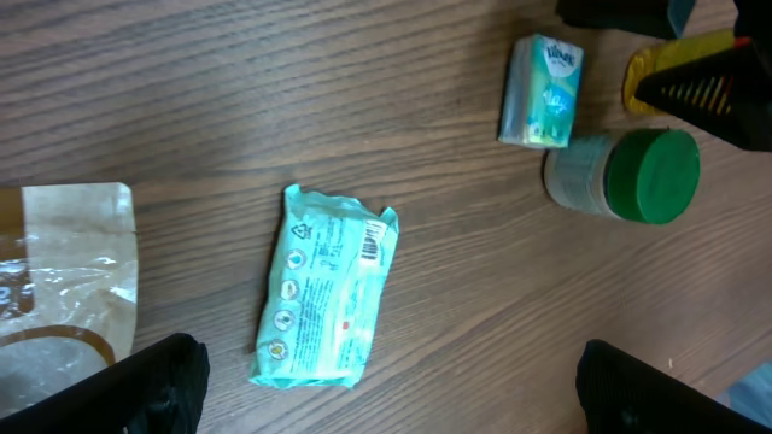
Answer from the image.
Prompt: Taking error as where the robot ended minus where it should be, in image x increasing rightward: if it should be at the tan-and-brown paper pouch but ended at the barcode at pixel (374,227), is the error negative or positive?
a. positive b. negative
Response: a

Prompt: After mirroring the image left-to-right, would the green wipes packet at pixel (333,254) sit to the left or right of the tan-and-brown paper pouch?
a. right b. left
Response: b

